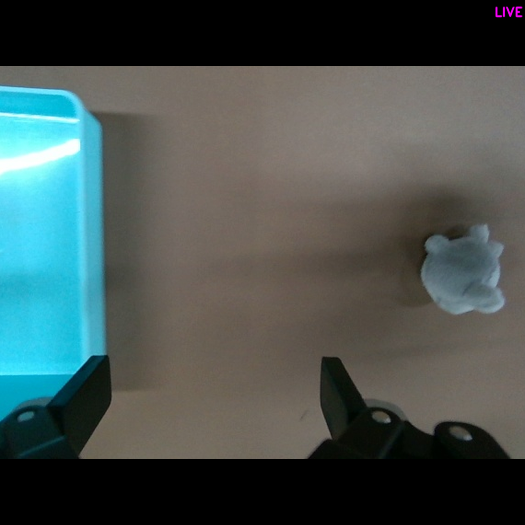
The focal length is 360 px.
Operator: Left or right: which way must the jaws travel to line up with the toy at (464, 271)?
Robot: right
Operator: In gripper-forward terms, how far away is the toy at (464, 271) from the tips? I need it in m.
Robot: 0.24
